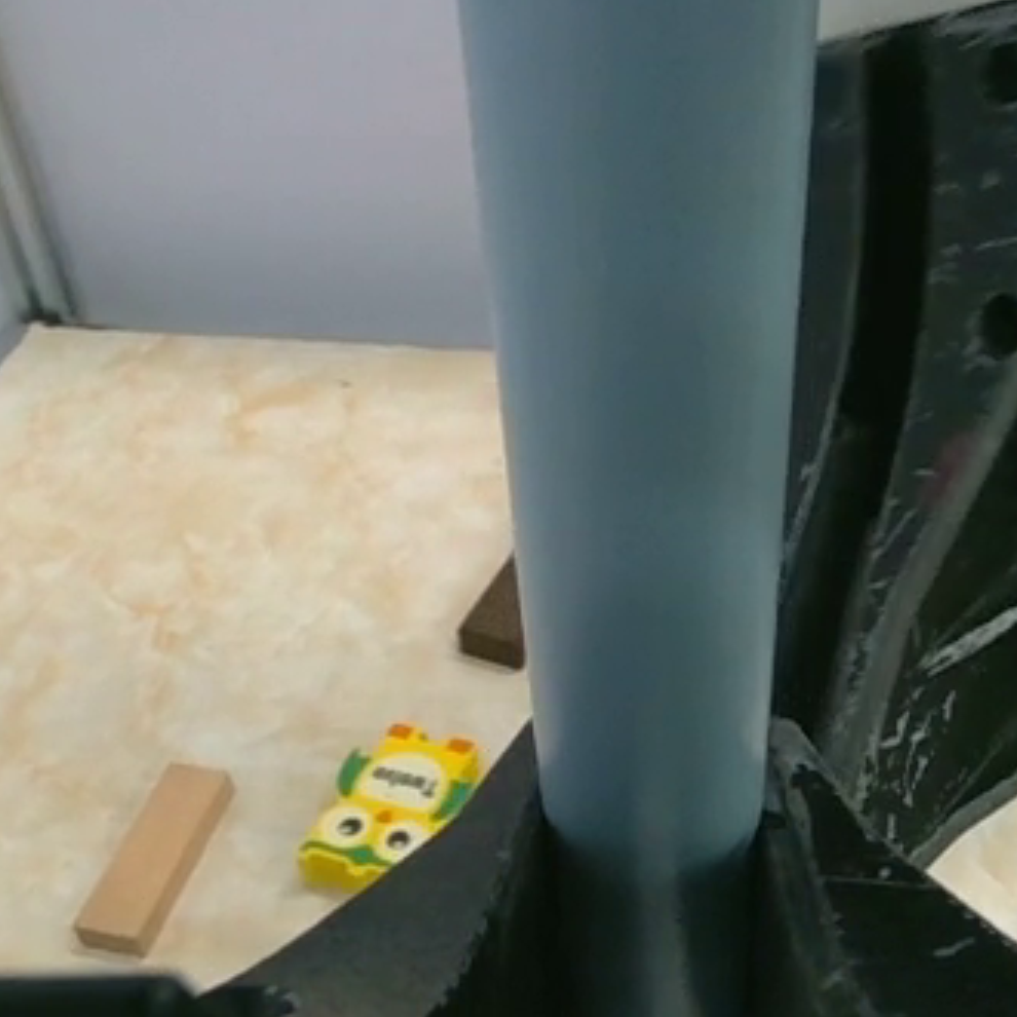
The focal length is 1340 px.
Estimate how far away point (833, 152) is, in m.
0.179
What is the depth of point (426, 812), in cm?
48.6
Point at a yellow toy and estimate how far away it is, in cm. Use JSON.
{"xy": [405, 781], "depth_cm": 49.7}
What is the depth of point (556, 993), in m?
0.122
